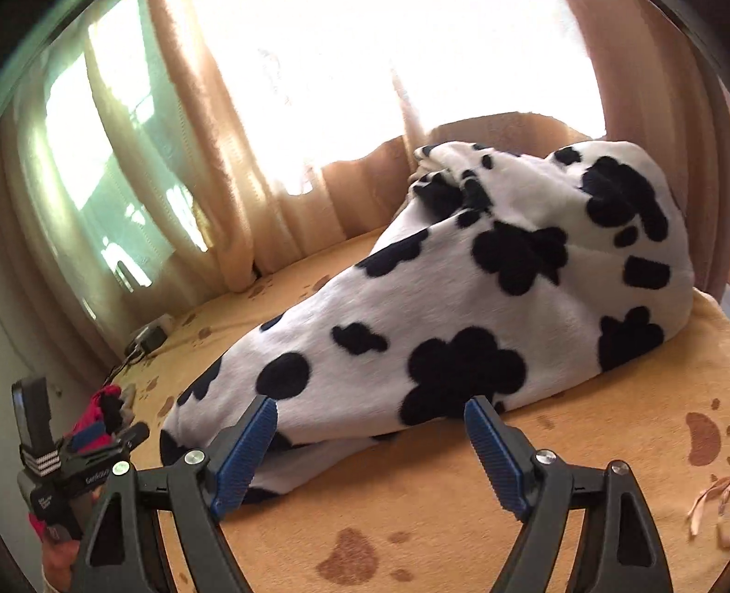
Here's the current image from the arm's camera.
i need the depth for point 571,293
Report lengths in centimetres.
The depth is 17 centimetres.
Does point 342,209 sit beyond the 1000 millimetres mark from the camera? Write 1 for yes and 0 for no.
0
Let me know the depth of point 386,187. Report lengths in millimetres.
490 millimetres or so.
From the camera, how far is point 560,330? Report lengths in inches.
Approximately 6 inches.
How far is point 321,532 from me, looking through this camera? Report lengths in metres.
Point 321,532 sits about 0.13 metres away.
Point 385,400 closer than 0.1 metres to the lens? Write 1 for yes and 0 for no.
0
